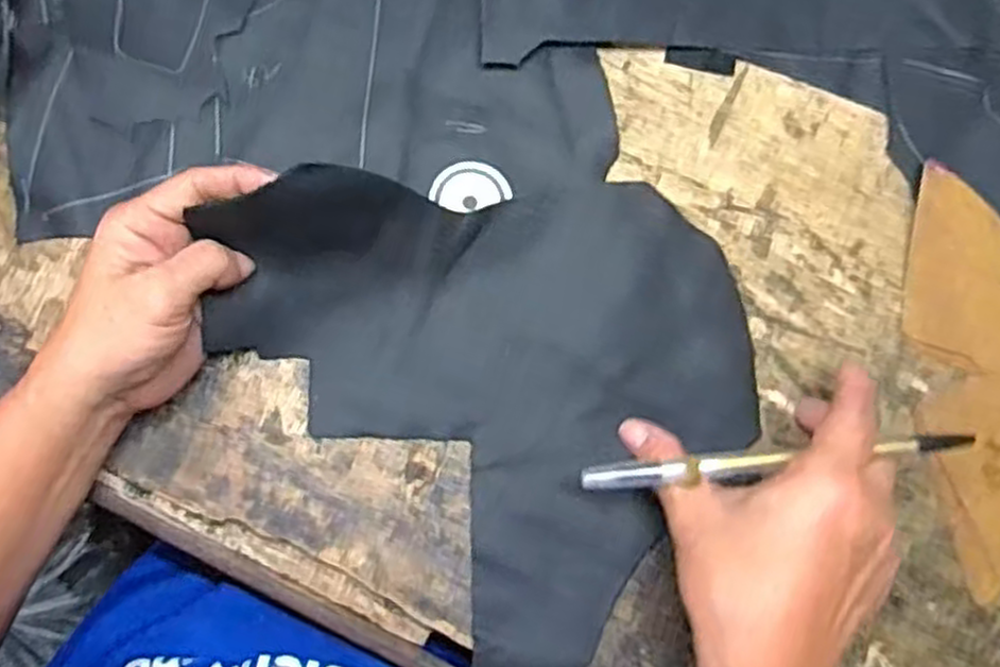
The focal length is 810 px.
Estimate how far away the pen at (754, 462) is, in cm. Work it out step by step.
Opposite edges: (580, 482), (973, 445)
Physical size across the line of sight: about 15.8 cm
Size in the image = sqrt((973 - 580)^2 + (482 - 445)^2) = 395 px
Distance = focal length * physical size / size in the image = 810 * 15.8 / 395 = 32.4 cm
